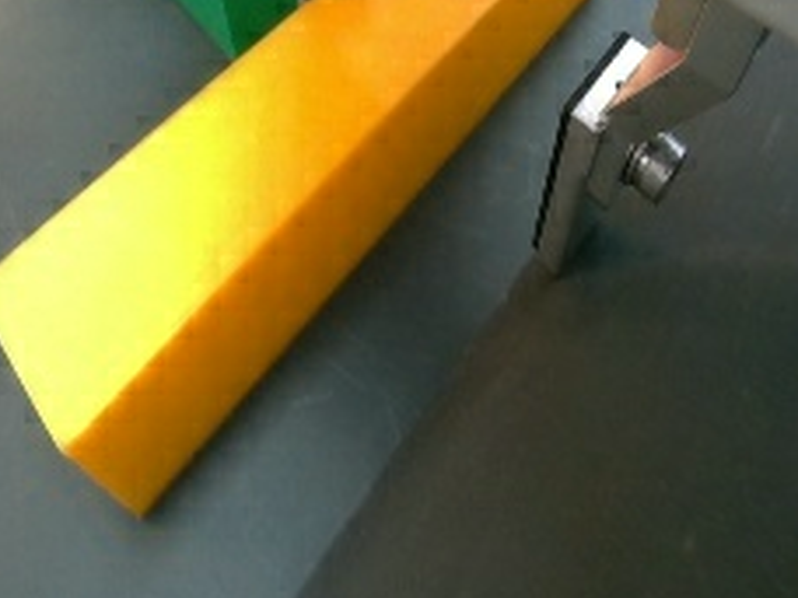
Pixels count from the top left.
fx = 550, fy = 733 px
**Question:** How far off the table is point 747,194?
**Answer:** 4.7 cm.

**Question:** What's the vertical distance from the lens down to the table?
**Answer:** 13.4 cm.

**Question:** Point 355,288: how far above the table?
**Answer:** 0.0 cm.

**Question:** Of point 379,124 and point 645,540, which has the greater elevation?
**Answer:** Point 645,540.

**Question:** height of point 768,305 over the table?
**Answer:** 5.7 cm.

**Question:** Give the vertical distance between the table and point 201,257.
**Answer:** 3.6 cm.

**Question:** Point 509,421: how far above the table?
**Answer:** 2.9 cm.

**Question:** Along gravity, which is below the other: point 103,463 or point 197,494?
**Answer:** Point 197,494.

